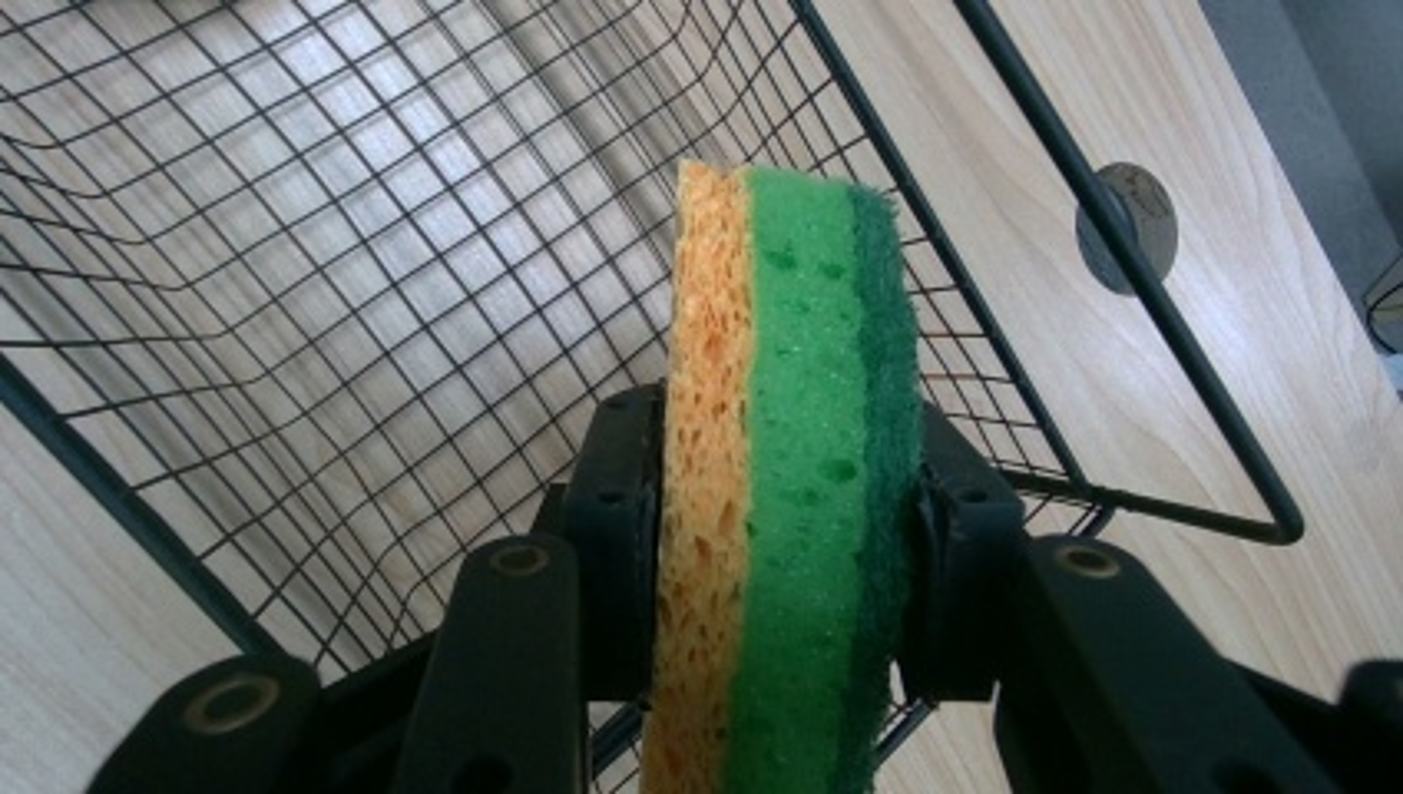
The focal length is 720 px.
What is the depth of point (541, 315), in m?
0.197
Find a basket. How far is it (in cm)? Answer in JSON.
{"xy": [339, 226], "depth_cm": 18.2}
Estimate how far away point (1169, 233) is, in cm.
27.5
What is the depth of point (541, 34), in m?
0.198
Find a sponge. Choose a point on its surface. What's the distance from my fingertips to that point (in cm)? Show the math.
Where the fingertips would meet: at (757, 438), depth ~ 11.2 cm
Sponge: at (792, 451), depth ~ 7.5 cm
Forward = object depth - fingertip depth = 7.5 - 11.2 = -3.7 cm
Right of the fingertips ~ 0.1 cm
Down from the fingertips ~ -0.1 cm
Distance = sqrt(forward**2 + right**2 + down**2) = sqrt((-3.7)**2 + 0.1**2 + (-0.1)**2) = 3.7 cm
